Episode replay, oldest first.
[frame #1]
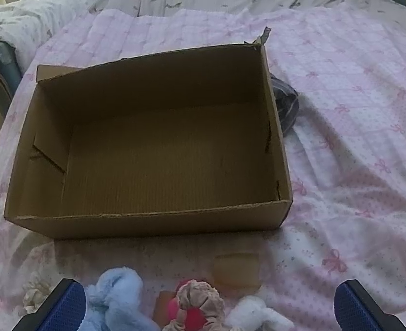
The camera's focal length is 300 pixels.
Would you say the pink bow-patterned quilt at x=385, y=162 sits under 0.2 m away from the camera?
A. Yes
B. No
B
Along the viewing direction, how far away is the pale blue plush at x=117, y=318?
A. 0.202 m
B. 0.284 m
A
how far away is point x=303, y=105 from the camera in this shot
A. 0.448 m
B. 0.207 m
A
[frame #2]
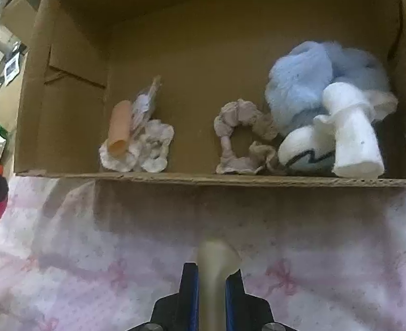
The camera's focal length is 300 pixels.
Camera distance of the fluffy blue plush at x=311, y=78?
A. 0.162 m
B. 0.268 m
A
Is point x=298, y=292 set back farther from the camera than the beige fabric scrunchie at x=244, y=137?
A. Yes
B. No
B
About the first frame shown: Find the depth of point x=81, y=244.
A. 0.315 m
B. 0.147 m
A
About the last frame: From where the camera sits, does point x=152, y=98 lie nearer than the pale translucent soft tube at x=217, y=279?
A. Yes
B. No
B
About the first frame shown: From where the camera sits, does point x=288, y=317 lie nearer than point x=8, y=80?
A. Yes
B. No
A
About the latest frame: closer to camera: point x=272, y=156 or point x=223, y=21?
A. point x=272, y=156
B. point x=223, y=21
A
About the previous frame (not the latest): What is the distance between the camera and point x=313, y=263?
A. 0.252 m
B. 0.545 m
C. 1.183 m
A
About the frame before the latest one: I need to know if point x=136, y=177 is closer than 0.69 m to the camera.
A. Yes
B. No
A
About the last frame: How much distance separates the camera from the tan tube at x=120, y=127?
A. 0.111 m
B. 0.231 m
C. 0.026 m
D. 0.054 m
B
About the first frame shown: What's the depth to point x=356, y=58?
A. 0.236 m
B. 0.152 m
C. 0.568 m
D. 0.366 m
C
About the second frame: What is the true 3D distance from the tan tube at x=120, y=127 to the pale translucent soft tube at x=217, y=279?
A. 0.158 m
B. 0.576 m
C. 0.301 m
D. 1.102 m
A
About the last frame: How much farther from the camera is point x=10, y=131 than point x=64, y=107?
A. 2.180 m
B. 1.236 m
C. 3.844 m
B
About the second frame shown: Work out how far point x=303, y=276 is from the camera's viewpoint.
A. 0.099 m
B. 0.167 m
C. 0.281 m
B
